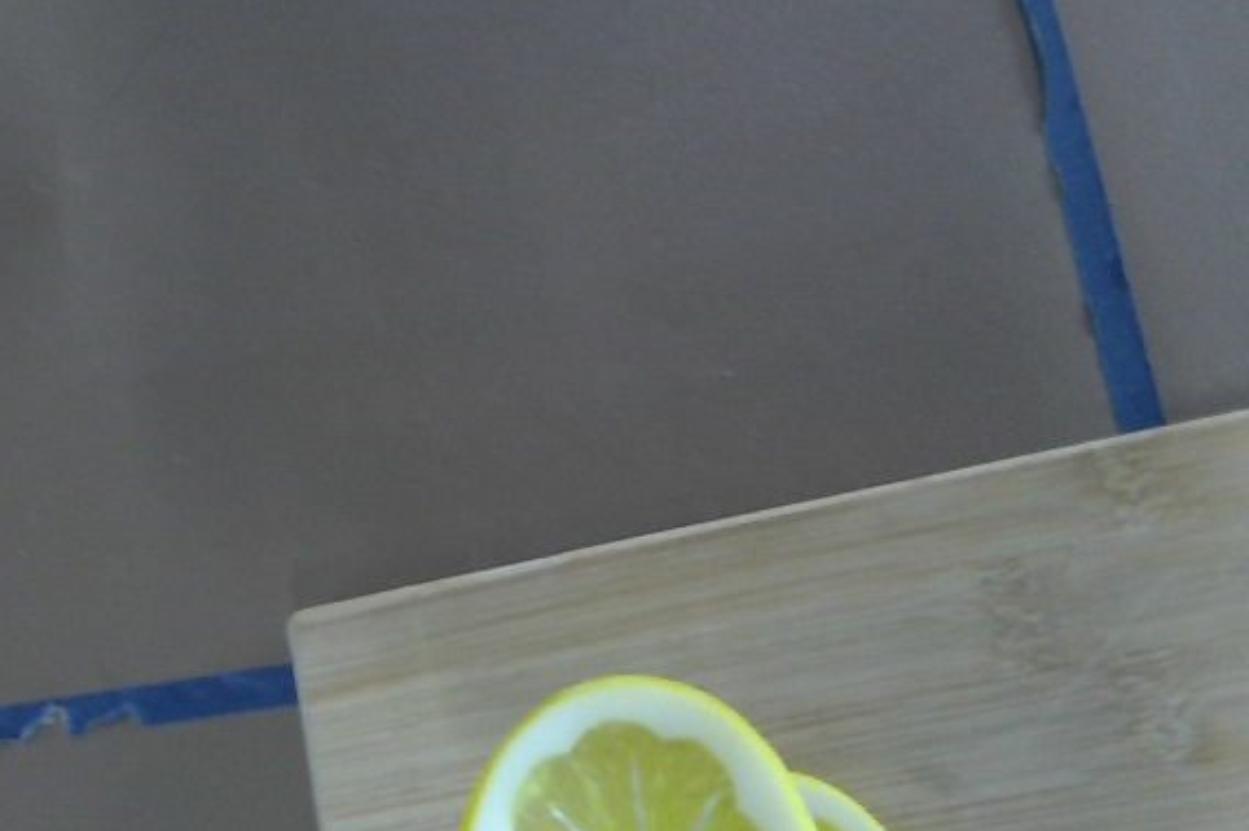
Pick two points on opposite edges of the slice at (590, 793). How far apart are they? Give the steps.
Actual size: about 4.1 cm
Edge pixels: (476, 793), (797, 793)
Size in the image = 797 - 476 = 321 px
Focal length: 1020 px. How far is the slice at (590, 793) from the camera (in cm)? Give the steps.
Distance from the camera = focal length * actual size / size in the image = 1020 * 4.1 / 321 = 13.0 cm
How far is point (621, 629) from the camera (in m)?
0.224
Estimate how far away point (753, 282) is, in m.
0.247
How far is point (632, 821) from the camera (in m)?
0.128
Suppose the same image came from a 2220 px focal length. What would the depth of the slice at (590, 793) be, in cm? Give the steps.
Distance from the camera = focal length * actual size / size in the image = 2220 * 4.1 / 321 = 28.4 cm
